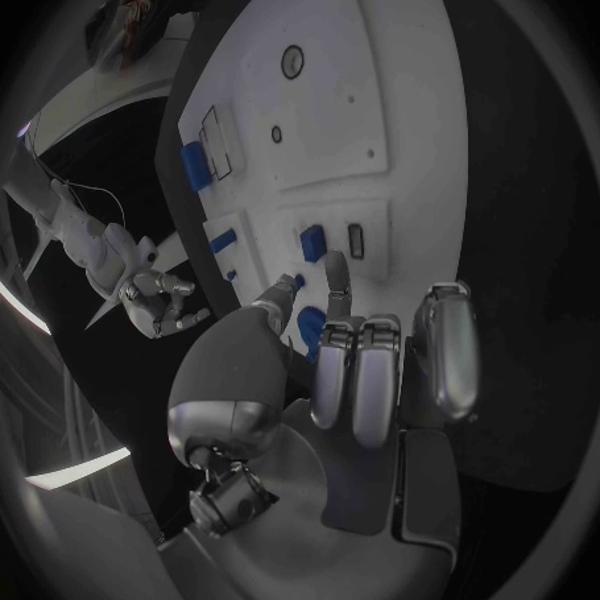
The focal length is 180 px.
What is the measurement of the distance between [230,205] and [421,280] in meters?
0.242

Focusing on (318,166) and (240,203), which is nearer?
(318,166)

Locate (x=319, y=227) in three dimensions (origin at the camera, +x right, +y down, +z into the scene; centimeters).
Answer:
(1.6, -4.7, 14.0)

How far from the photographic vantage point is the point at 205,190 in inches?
10.28

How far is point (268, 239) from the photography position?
213 mm

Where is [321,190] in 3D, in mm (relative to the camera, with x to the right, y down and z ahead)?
(17, -71, 134)

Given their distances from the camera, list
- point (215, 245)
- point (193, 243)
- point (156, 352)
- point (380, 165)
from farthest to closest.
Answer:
1. point (156, 352)
2. point (193, 243)
3. point (215, 245)
4. point (380, 165)

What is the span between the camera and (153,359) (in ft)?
3.087

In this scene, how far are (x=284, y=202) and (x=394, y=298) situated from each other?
0.125 meters

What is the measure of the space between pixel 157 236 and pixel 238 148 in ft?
4.658

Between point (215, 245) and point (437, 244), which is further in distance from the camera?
point (215, 245)

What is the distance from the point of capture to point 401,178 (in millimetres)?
91

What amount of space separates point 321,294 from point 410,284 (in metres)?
0.099

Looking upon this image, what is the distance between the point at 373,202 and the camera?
104 millimetres

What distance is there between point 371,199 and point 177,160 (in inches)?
16.88

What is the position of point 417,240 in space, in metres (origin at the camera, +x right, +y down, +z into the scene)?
(0.079, -0.032, 0.102)

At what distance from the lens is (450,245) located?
0.287 ft

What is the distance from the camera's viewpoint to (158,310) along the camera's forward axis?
0.277m

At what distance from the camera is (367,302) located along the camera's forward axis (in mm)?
159

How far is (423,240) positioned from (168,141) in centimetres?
52.0

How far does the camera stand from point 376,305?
6.01 inches

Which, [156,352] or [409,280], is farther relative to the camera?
[156,352]

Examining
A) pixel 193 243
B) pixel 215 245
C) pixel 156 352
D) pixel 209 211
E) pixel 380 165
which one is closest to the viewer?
pixel 380 165
